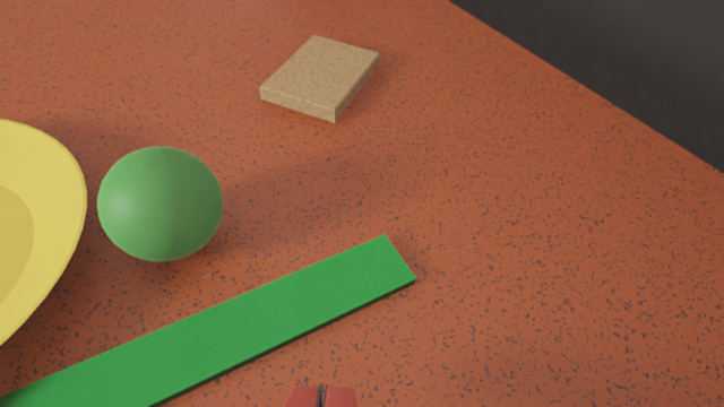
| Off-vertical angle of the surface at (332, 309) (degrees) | 90 |
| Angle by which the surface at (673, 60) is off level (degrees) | 90 |
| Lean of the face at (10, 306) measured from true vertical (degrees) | 59 |
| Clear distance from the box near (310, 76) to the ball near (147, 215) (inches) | 3 |
